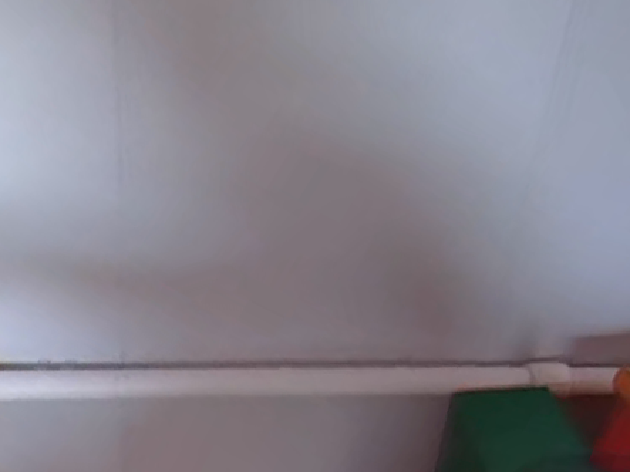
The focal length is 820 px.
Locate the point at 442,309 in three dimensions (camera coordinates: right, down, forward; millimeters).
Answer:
(155, 89, 987)

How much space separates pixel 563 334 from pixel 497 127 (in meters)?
0.37

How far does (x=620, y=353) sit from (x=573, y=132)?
32.0 cm

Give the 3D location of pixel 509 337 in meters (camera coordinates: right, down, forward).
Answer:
(0.241, 0.126, 1.009)

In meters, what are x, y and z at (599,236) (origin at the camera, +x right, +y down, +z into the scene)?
(0.304, 0.001, 0.869)

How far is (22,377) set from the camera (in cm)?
82.4

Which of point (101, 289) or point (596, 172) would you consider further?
point (101, 289)

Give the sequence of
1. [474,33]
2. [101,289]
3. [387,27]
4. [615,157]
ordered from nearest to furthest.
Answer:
[474,33] → [387,27] → [615,157] → [101,289]

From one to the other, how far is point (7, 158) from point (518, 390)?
0.57m

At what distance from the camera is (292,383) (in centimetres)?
86.0

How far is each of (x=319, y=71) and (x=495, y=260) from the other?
1.021ft

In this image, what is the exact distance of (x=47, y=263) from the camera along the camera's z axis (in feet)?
2.74

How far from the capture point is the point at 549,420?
892 mm

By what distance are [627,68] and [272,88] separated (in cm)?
35.0

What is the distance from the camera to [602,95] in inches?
26.35

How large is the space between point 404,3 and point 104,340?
1.564ft

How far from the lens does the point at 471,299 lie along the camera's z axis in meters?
0.98

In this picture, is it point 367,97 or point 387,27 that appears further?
point 367,97

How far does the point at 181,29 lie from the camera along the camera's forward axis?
79.6 centimetres

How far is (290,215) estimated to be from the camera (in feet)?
2.97

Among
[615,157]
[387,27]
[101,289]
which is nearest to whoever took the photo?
[387,27]

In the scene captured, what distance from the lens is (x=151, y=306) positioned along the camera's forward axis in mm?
872

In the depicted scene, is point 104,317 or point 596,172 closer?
point 596,172
